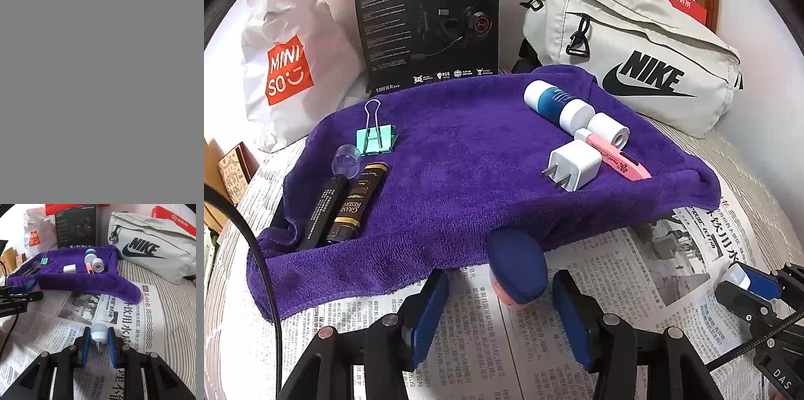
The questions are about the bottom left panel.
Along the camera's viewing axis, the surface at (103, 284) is 15.9 cm out.
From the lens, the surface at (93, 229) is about 31.1 cm away.
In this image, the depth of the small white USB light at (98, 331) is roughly 10.4 cm.
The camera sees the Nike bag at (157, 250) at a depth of 19.2 cm.
